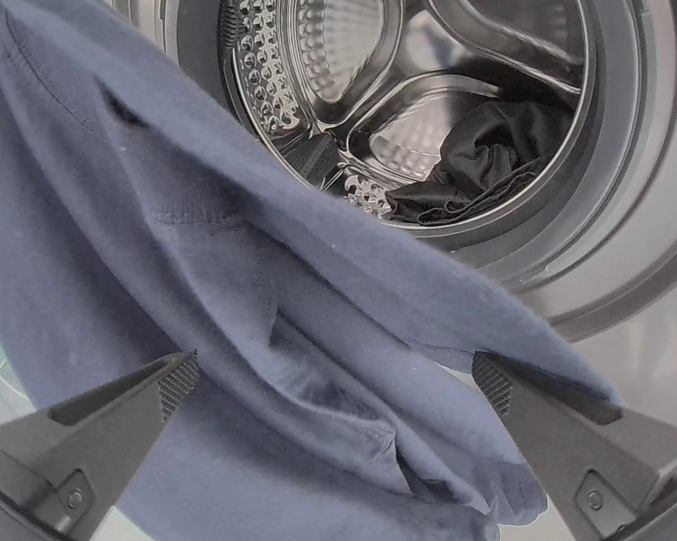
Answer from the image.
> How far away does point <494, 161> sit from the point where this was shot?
9.5 in.
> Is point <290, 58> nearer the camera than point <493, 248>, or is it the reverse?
Point <493, 248>.
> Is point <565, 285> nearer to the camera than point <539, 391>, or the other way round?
Point <539, 391>.
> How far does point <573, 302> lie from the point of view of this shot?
6.7 in.
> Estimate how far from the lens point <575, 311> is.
6.9 in.
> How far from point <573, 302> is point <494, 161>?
5.6 in.
